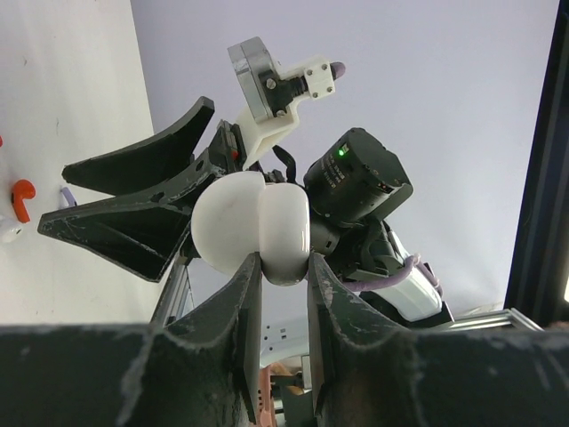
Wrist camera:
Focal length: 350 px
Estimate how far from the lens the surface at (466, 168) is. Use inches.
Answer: I'd say 34.8 in.
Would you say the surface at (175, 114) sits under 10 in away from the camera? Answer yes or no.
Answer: No
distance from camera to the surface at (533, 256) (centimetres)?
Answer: About 230.4 cm.
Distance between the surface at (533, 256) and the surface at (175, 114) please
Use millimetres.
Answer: That's roughly 2500 mm.
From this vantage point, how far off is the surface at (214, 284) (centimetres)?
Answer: About 89.3 cm from the camera.
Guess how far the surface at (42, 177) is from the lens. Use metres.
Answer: The surface at (42, 177) sits about 0.292 m away.
